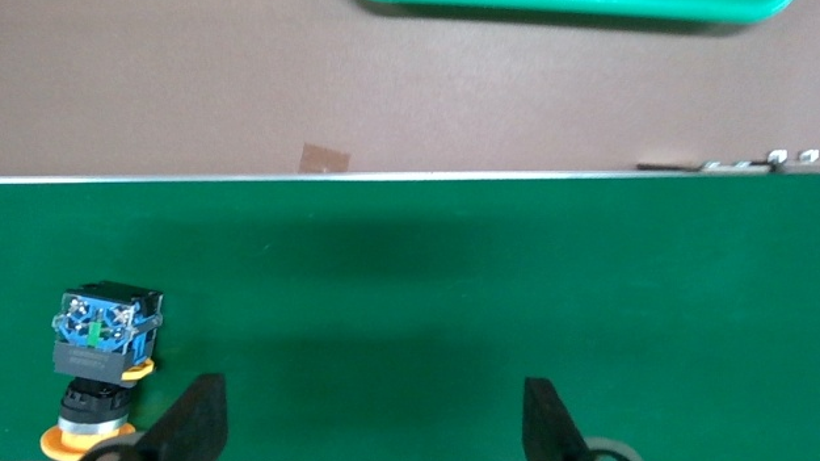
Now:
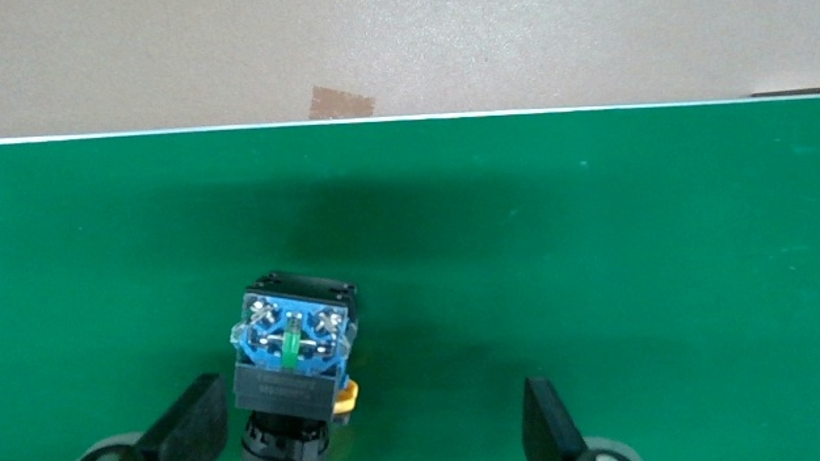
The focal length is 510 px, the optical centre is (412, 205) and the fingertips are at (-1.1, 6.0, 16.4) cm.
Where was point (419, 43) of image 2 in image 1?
[385, 115]
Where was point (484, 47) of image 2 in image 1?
[434, 120]
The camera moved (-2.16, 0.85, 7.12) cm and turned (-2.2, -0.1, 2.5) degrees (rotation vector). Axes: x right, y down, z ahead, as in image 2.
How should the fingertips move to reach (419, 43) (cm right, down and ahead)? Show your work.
In image 1: (385, 115)
Lens distortion: small
Without the rotation = (385, 115) rotated by (2.2, 0.1, -2.5) degrees = (381, 96)
Disparity in y = 96 - 43 = 53 px
Pixels from centre = 96 - 205 = -109 px
Depth = (focal length * move down - pixels from centre * move ahead) / disparity = (510 * 0.85 - (-109) * 7.12) / 53 = (433.5 - (-776.08)) / 53 = 1209.58 / 53 = 22.8 cm
Right of the camera = (x - centre x) * depth / focal length = (419 - 412) * 22.8 / 510 = 0.3 cm
Down from the camera = (y - centre y) * depth / focal length = (43 - 205) * 22.8 / 510 = -7.2 cm
Offset = (right, down, depth) - fingertips = (0.3, -7.2, 22.8) - (-1.1, 6.0, 16.4) = (1.4, -13.2, 6.4) cm
Between the fingers? no
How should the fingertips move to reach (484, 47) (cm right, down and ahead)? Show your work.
In image 1: (434, 120)
Lens distortion: small
Without the rotation = (434, 120) rotated by (2.2, 0.1, -2.5) degrees = (431, 99)
Disparity in x = 431 - 484 = -53 px
Pixels from centre = 431 - 412 = 19 px
Depth = (focal length * move right - pixels from centre * move ahead) / disparity = (510 * (-2.16) - 19 * 7.12) / (-53) = (-1101.6 - 135.28) / (-53) = -1236.88 / (-53) = 23.3 cm
Right of the camera = (x - centre x) * depth / focal length = (484 - 412) * 23.3 / 510 = 3.3 cm
Down from the camera = (y - centre y) * depth / focal length = (47 - 205) * 23.3 / 510 = -7.2 cm
Offset = (right, down, depth) - fingertips = (3.3, -7.2, 23.3) - (-1.1, 6.0, 16.4) = (4.4, -13.2, 6.9) cm
Between the fingers? no
